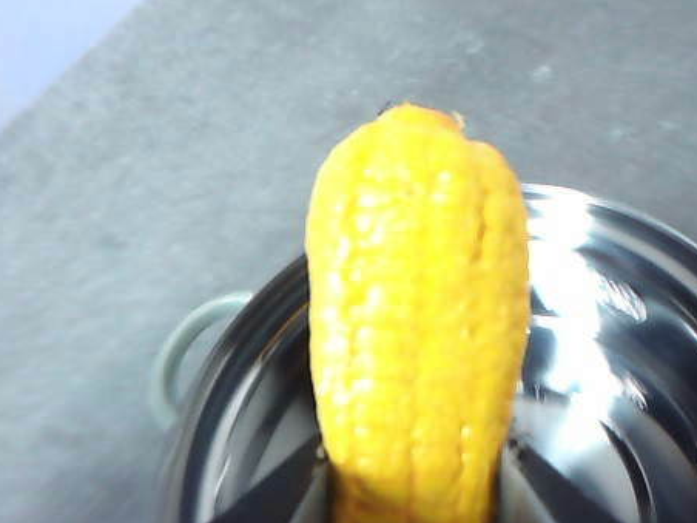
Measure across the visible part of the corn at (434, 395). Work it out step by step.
True size ≈ 3.3 cm
Edges: (316, 396), (512, 395)
Apparent size = √((512 - 316)² + (396 - 395)²) = 196 px
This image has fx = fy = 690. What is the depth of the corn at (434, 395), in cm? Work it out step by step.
Distance = focal length × true size / apparent size = 690 × 3.3 / 196 = 11.6 cm
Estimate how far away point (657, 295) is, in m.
0.28
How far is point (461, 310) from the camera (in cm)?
11.0
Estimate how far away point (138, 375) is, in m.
0.47
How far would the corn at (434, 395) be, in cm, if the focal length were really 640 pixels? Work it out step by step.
Distance = focal length × true size / apparent size = 640 × 3.3 / 196 = 10.8 cm
